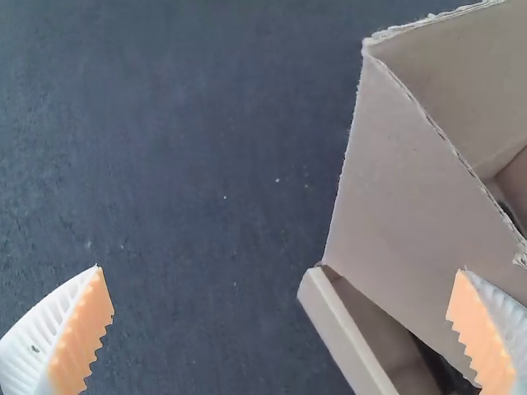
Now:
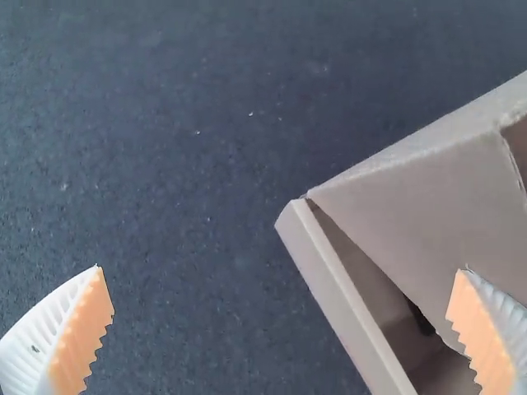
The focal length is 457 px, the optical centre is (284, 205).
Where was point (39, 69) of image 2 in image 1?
[60, 117]
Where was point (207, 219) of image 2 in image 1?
[234, 283]
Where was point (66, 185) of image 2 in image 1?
[90, 243]
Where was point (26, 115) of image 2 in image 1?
[47, 165]
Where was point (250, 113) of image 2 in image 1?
[277, 179]
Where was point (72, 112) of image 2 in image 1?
[96, 166]
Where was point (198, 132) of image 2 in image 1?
[225, 196]
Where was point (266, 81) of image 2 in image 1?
[292, 145]
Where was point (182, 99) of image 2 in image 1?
[209, 161]
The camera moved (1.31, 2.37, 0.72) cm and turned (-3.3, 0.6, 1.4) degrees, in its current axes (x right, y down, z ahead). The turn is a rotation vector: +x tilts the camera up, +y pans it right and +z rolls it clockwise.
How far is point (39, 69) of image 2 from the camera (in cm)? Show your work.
Match in image 1: (60, 117)
Lens distortion: too large to triangulate
Depth by eye: about 27.1 cm
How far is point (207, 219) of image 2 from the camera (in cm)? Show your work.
Match in image 1: (234, 283)
Lens distortion: small
Without the rotation = (234, 283) rotated by (3.3, -0.6, -1.4) degrees = (231, 257)
Shift in y = 257 - 219 = 38 px
Pixels from centre = 257 - 205 = 52 px
Depth = (focal length * move down - pixels from centre * move ahead) / shift = (457 * 2.37 - 52 * 0.72) / 38 = (1083.09 - 37.44) / 38 = 1045.65 / 38 = 27.5 cm
